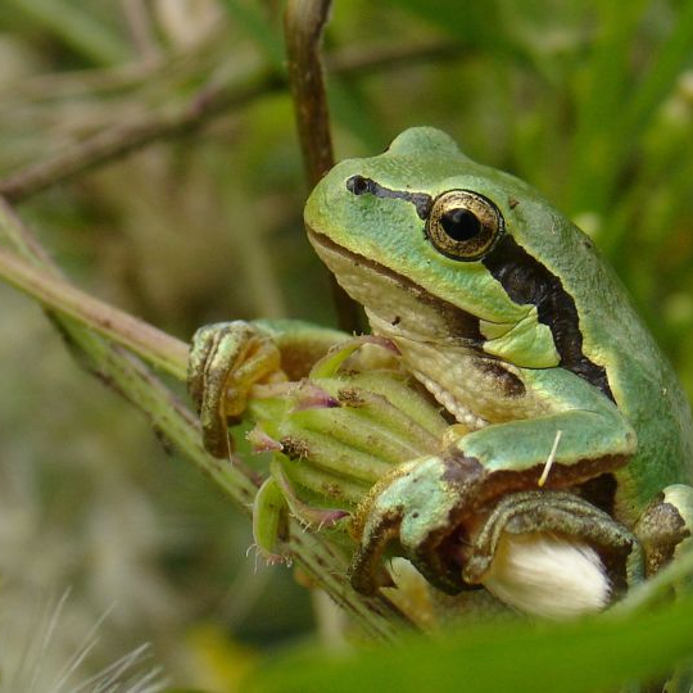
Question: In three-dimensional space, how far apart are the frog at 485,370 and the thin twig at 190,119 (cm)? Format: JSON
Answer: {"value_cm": 5.5}

